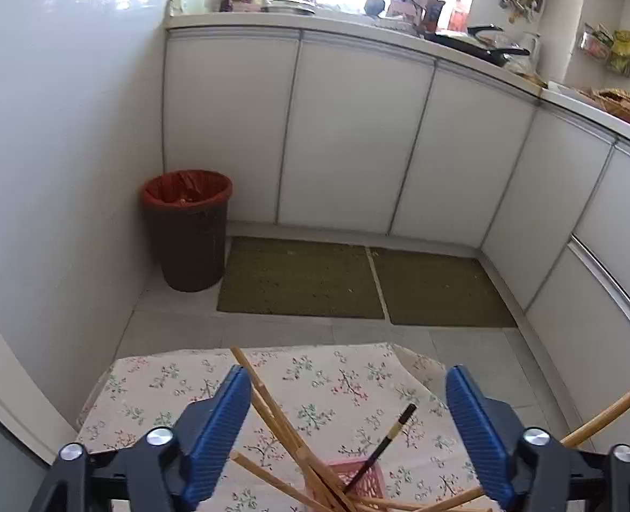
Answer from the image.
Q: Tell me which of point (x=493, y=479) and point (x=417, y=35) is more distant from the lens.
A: Point (x=417, y=35) is further.
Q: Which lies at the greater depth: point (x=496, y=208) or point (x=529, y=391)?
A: Point (x=496, y=208) is the more distant one.
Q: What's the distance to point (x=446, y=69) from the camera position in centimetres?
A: 84.1 cm, roughly.
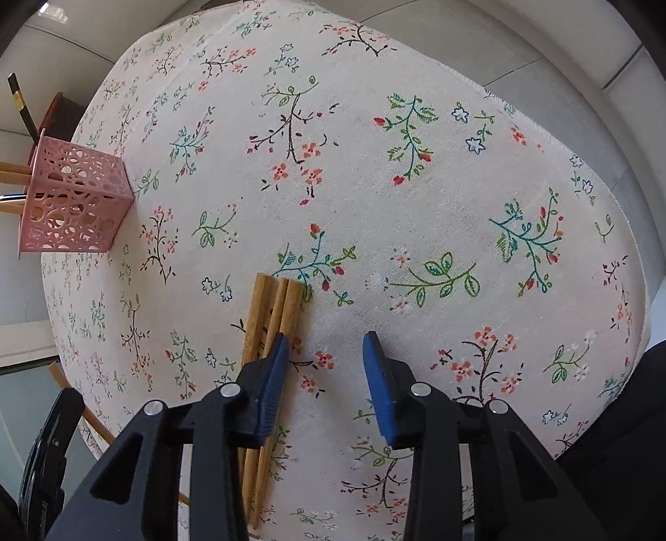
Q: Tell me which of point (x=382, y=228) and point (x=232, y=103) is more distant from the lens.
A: Point (x=232, y=103) is further.
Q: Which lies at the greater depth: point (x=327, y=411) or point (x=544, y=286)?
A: Point (x=327, y=411) is the more distant one.
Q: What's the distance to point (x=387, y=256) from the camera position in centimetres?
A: 12.1 cm, roughly.
